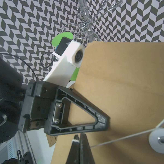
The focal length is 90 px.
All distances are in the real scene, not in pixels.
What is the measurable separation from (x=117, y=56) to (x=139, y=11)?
1.455 feet

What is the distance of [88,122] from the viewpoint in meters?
0.118

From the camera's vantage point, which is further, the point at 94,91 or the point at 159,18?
the point at 159,18

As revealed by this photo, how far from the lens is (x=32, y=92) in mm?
120

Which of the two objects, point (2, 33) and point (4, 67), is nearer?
point (4, 67)

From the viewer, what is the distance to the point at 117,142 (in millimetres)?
103

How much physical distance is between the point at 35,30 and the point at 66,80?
0.447m

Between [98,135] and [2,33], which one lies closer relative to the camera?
[98,135]

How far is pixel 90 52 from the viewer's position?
0.132 metres

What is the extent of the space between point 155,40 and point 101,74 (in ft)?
1.549

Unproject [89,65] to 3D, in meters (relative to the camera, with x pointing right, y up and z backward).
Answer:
(0.010, 0.022, -0.132)

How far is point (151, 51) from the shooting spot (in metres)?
0.097

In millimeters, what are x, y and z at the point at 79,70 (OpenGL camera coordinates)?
(-4, 17, -142)

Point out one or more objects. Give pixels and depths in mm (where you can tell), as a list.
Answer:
- white string (130, 136)
- file bag (135, 85): 100 mm

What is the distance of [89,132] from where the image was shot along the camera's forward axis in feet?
0.364

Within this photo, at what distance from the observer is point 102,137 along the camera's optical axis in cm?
11.0

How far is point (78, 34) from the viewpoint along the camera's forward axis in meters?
0.621

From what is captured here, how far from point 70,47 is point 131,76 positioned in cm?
9.2
